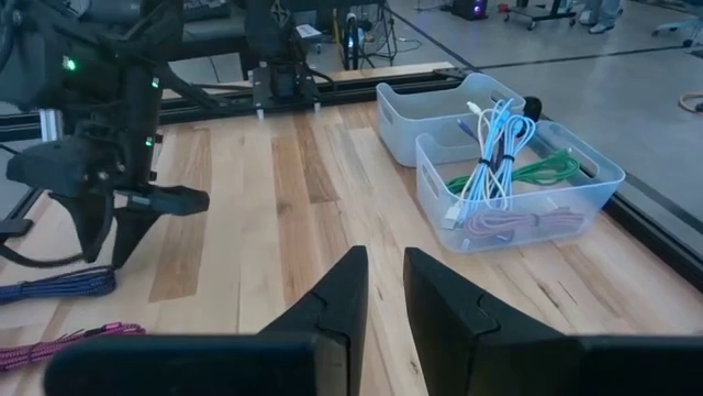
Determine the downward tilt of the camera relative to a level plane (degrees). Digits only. 39
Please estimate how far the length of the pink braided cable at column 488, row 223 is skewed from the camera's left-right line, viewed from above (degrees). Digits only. 8
